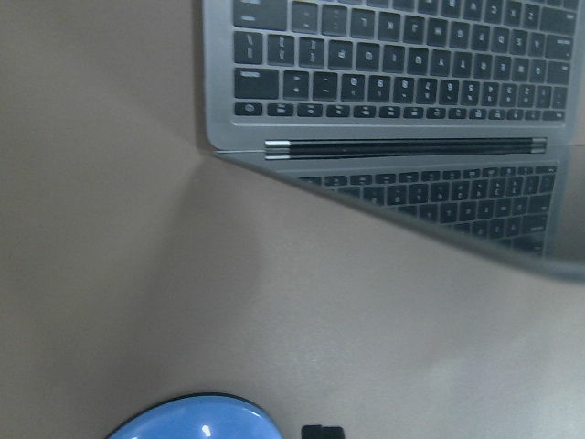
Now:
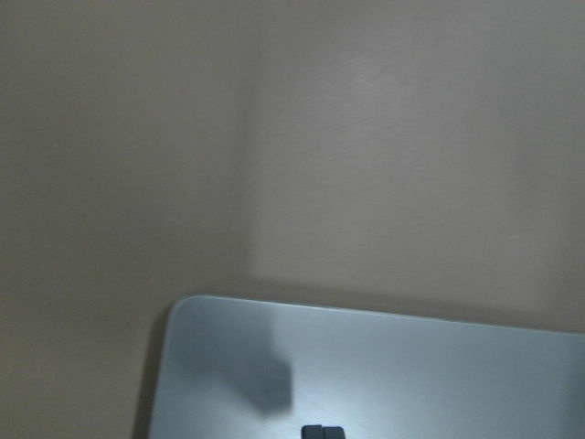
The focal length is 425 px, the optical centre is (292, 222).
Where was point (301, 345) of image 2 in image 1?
out of view
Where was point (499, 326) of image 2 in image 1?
out of view
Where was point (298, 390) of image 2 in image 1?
out of view
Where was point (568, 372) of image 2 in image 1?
out of view
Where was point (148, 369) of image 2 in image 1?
out of view
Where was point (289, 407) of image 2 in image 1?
out of view
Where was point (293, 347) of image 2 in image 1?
out of view
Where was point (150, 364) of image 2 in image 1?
out of view
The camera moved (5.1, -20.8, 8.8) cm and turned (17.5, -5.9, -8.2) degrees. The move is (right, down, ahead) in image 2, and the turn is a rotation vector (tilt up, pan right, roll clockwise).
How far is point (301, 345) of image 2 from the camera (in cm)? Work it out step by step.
Same point in image 1: out of view, so can't triangulate
Depth by eye ≈ 18.4 cm
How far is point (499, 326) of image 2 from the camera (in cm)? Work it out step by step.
Same point in image 1: out of view, so can't triangulate
Depth by eye ≈ 21.5 cm
